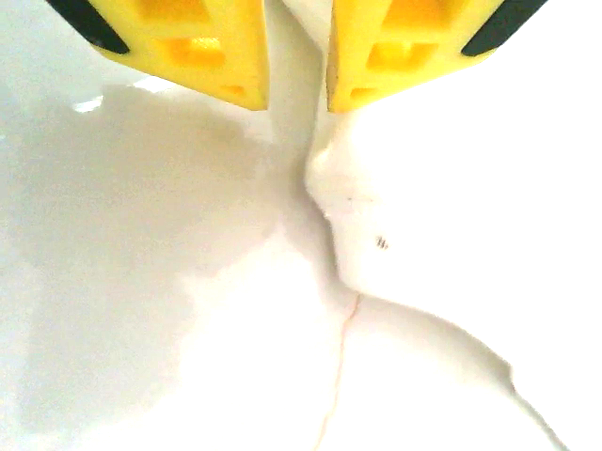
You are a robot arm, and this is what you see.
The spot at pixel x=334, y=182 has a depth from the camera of 3.8 inches.
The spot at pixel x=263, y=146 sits 4.0 inches from the camera.
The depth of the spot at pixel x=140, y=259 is 3.1 inches.
